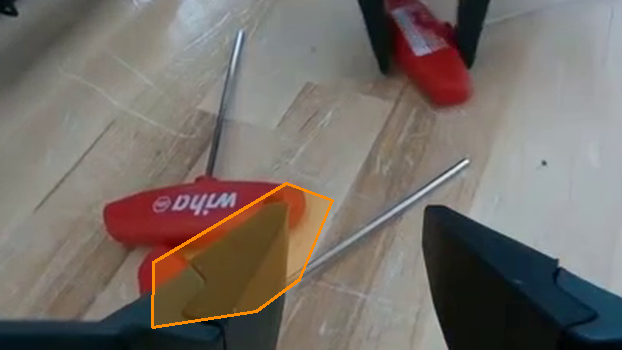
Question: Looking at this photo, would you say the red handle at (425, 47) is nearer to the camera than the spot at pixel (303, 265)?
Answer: no

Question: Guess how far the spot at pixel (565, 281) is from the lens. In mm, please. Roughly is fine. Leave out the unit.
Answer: 70

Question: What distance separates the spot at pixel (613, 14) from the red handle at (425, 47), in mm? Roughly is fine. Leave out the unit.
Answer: 90

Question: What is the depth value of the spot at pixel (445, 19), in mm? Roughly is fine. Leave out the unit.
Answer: 240

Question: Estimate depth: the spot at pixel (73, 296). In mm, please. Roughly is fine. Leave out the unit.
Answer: 192

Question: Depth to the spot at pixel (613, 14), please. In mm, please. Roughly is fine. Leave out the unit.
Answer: 221

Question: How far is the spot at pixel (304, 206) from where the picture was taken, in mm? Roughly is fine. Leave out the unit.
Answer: 188

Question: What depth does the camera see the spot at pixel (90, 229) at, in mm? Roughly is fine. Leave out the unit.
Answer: 209

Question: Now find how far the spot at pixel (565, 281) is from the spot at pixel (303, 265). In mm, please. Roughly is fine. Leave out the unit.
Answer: 118

